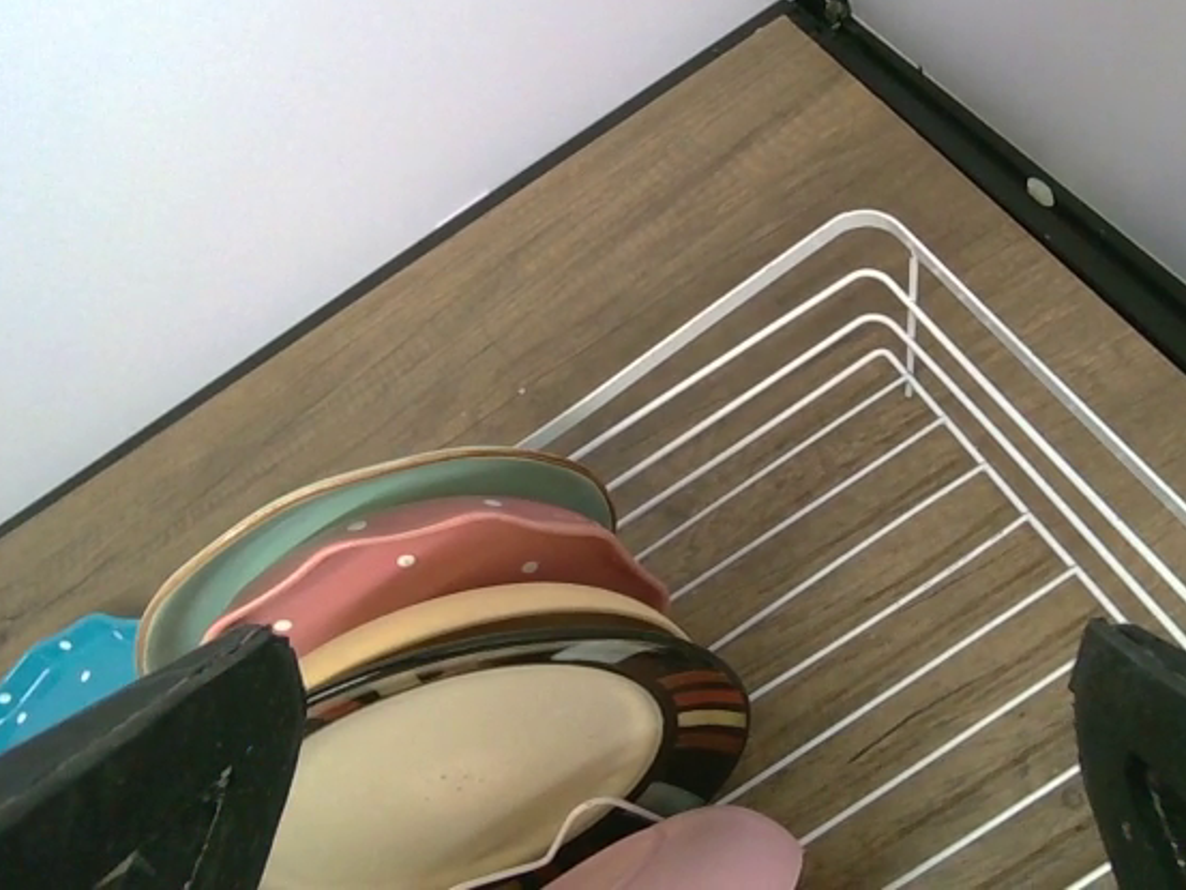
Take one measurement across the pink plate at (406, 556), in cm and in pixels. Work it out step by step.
Real span ≈ 13.6 cm
Edges: (242, 590), (623, 547)
Span in the image = √((623 − 242)² + (590 − 547)²) = 383 px
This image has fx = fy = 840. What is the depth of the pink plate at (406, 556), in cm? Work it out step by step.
Depth = focal length × real span ÷ span in the image = 840 × 13.6 ÷ 383 = 29.8 cm
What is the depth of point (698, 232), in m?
0.551
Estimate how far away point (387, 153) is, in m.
0.608
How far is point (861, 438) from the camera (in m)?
0.441
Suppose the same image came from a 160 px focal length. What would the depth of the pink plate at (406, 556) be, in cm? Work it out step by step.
Depth = focal length × real span ÷ span in the image = 160 × 13.6 ÷ 383 = 5.7 cm
